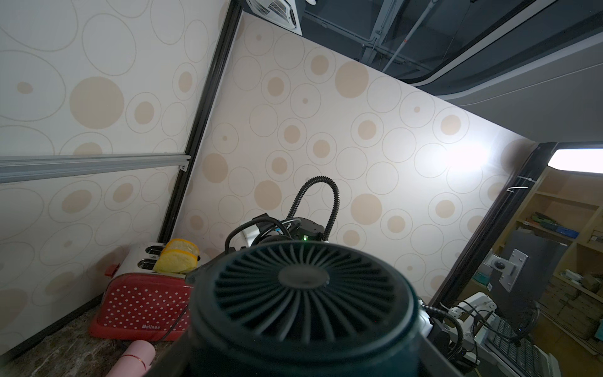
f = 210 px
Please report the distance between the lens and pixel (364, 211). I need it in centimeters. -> ~74.1 cm
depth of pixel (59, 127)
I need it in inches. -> ~15.8 in
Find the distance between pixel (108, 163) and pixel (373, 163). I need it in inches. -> ~28.7 in
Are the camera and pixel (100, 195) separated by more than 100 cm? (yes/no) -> no
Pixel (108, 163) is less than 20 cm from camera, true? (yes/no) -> no
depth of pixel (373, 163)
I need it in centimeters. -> ~71.2 cm
